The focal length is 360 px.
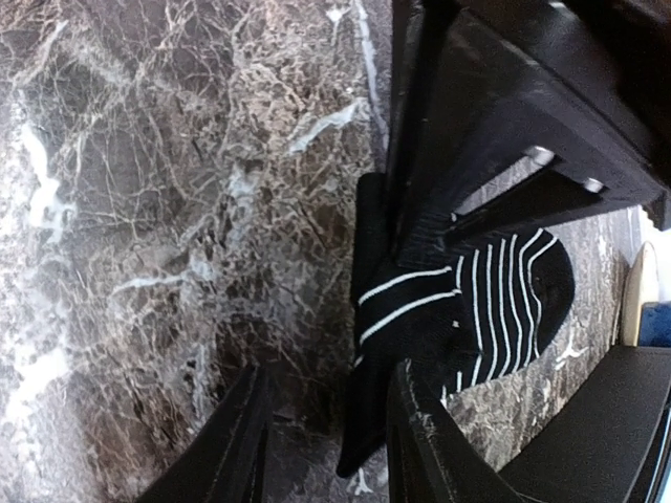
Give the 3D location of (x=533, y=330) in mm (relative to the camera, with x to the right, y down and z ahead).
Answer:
(108, 41, 163)

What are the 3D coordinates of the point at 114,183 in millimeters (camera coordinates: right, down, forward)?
(-54, -18, 81)

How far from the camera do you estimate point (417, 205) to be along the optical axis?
0.273ft

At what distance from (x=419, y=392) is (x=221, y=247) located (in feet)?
0.206

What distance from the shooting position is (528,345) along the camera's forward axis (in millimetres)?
162

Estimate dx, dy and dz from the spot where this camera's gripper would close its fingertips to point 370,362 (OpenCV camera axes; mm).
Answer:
(12, 2, 21)

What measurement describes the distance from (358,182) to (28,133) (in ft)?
0.336

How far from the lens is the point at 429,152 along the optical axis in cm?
6.9

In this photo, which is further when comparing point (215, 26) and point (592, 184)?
point (215, 26)

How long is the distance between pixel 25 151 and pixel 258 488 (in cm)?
10.0

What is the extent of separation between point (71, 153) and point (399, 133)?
8.8 cm

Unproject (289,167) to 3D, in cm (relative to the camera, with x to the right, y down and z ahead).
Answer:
(-1.1, -2.6, 10.7)

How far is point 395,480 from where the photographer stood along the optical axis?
0.229 feet

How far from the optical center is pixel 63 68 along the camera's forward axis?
0.236 feet

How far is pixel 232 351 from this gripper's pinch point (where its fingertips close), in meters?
0.031

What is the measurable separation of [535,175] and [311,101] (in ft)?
0.241

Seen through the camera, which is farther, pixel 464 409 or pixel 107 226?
pixel 464 409

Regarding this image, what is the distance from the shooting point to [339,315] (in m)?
0.113

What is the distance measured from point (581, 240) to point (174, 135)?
277 millimetres

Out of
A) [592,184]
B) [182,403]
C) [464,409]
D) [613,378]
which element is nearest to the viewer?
[592,184]

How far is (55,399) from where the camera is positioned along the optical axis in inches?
2.70

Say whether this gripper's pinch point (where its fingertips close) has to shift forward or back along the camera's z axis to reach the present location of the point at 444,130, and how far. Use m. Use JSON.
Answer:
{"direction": "back", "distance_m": 0.019}

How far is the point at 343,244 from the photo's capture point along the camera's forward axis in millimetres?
115

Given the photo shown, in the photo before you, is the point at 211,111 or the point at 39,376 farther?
the point at 211,111

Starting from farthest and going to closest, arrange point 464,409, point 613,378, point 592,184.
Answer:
1. point 613,378
2. point 464,409
3. point 592,184

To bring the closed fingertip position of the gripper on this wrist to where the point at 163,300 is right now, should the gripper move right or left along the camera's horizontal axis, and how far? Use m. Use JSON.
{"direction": "left", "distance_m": 0.043}

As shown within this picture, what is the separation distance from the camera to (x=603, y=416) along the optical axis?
17.6cm
